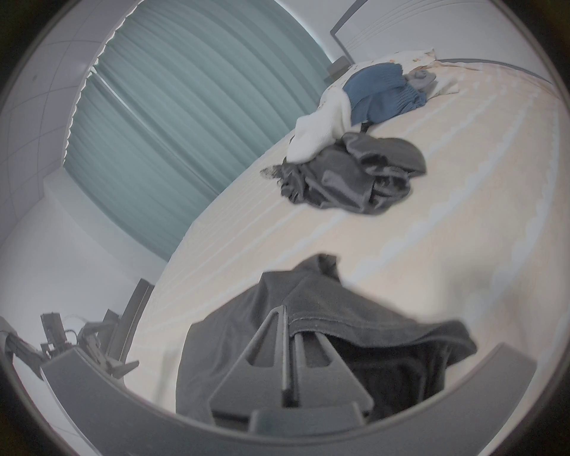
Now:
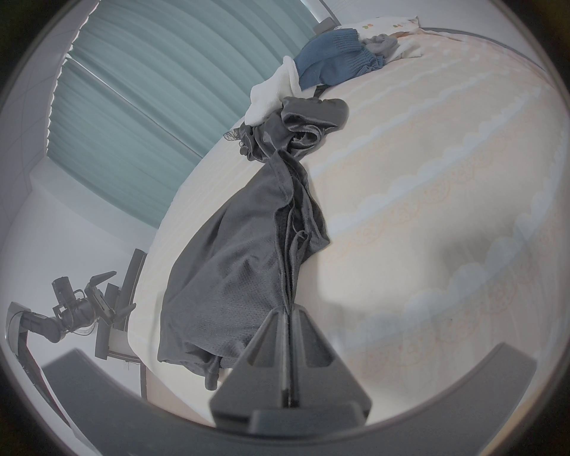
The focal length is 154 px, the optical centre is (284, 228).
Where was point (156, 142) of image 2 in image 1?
[172, 174]
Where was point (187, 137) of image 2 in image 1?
[204, 172]
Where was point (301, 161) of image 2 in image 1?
[389, 214]
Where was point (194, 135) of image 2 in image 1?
[210, 170]
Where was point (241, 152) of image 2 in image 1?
[282, 193]
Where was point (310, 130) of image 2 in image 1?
[395, 174]
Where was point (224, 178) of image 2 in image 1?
[256, 222]
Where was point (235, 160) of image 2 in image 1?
[269, 201]
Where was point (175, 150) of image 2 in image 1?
[191, 183]
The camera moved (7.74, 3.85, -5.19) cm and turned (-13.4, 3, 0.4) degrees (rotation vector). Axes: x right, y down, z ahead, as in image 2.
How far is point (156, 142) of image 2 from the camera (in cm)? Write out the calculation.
Same point in image 1: (172, 174)
Lens distortion: too large to triangulate
Depth by eye ≈ 120.0 cm
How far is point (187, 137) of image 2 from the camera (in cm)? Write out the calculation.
Same point in image 1: (204, 172)
Lens distortion: too large to triangulate
Depth by eye ≈ 126.5 cm
